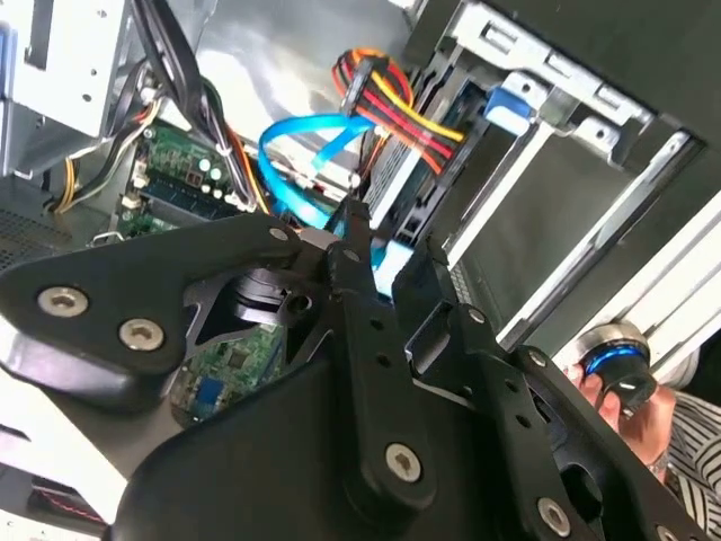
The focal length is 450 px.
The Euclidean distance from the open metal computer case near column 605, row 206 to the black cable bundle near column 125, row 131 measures 29.9 centimeters.
